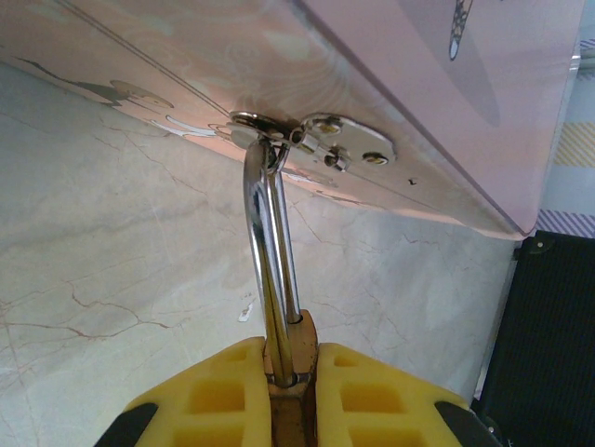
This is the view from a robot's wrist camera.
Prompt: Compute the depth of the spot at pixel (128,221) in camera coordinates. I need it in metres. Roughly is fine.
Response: About 0.12 m.

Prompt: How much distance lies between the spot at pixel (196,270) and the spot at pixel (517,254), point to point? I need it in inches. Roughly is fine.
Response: About 20 in.

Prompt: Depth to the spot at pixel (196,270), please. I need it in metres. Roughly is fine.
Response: About 0.14 m.

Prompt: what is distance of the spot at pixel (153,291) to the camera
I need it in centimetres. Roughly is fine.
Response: About 13 cm.

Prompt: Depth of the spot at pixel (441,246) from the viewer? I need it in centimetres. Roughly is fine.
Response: About 31 cm.

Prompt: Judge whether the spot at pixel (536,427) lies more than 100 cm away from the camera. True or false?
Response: False.

